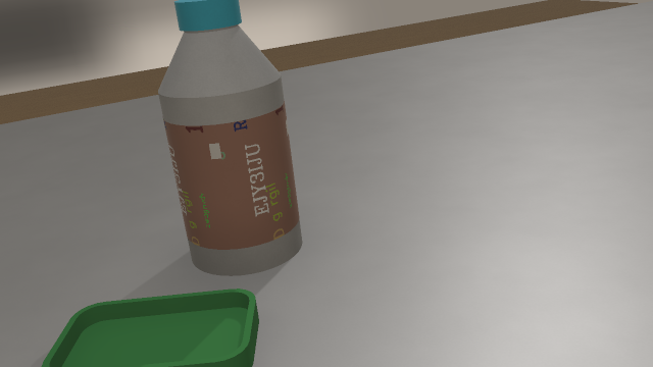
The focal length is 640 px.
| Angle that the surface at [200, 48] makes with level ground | 56 deg |
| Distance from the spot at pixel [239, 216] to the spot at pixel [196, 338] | 6.6 centimeters |
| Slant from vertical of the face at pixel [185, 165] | 0 deg |
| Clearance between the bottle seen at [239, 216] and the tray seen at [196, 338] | 3.1 centimeters |
